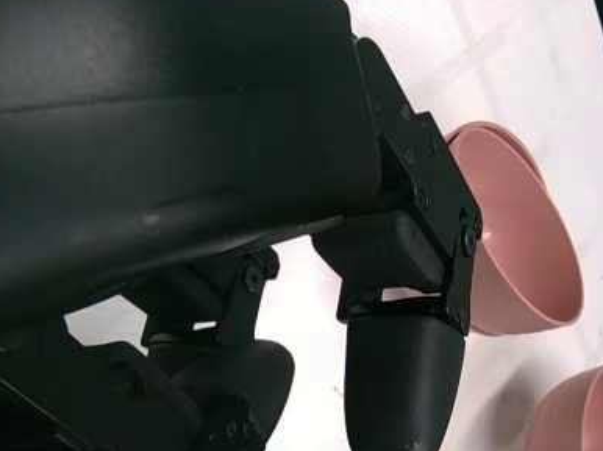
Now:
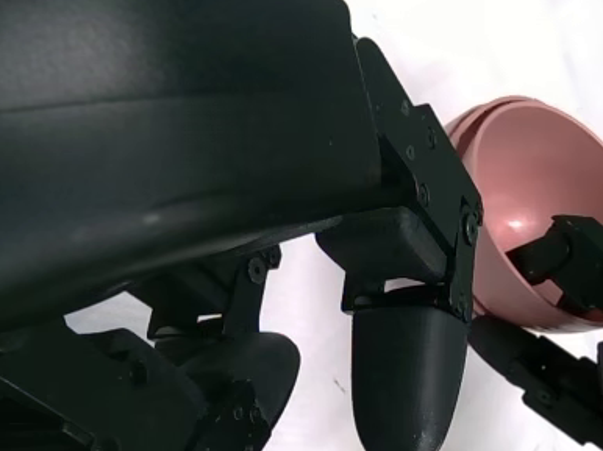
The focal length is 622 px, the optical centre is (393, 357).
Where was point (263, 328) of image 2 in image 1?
[258, 336]
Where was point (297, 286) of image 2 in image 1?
[296, 297]
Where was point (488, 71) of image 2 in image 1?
[478, 79]
